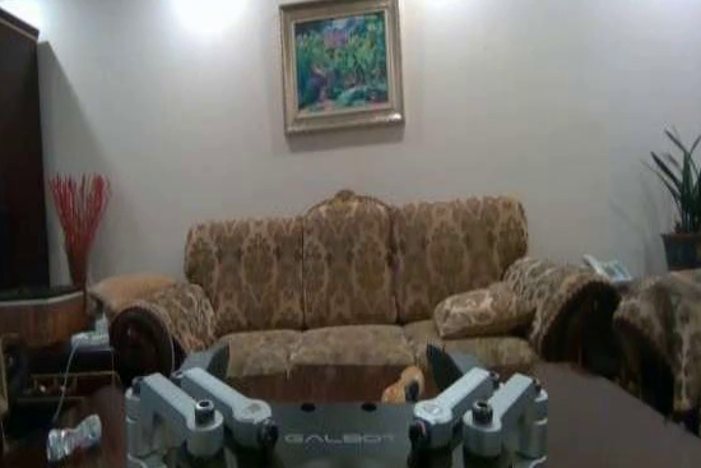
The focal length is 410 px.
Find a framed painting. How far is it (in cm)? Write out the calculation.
Location: (338, 41)
Edges: (283, 65), (400, 59)
Span in the image = √((400 - 283)² + (65 - 59)²) = 117 px
Physical span ≈ 77.8 cm
Distance from the camera = focal length × physical span / span in the image = 410 × 77.8 / 117 = 272.6 cm
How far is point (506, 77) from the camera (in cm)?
264.5
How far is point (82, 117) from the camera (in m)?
2.986
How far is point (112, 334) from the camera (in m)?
1.976
